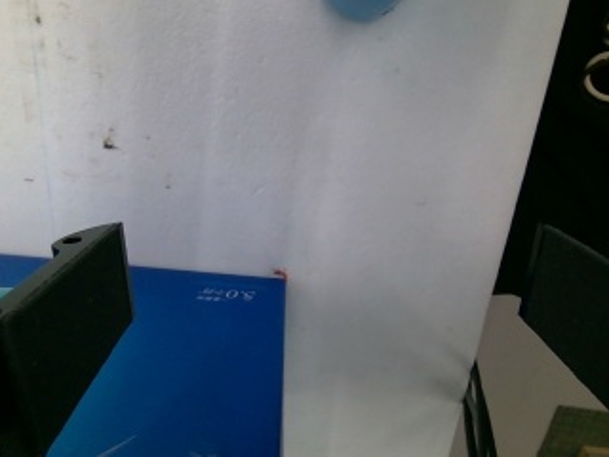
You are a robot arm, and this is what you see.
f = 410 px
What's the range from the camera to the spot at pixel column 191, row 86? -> Approx. 239mm
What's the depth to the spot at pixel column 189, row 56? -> Approx. 234mm
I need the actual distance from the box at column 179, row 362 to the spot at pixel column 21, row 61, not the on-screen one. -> Approx. 195mm
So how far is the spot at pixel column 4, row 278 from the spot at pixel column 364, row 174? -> Approx. 226mm
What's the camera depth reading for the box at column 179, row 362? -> Approx. 188mm
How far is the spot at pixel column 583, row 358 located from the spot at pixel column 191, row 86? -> Approx. 226mm
